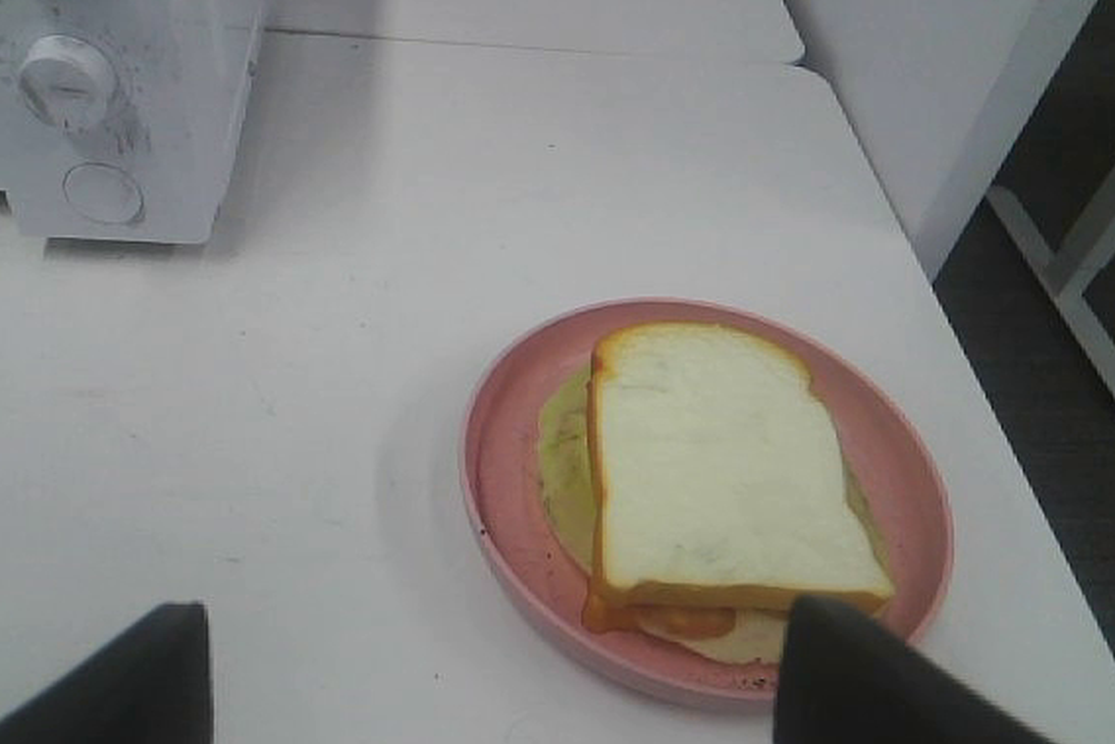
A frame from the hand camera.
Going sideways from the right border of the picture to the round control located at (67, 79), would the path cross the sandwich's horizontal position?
yes

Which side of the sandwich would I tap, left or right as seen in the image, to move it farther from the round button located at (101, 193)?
left

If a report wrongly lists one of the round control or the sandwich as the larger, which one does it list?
the round control

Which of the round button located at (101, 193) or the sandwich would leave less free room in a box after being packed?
the sandwich

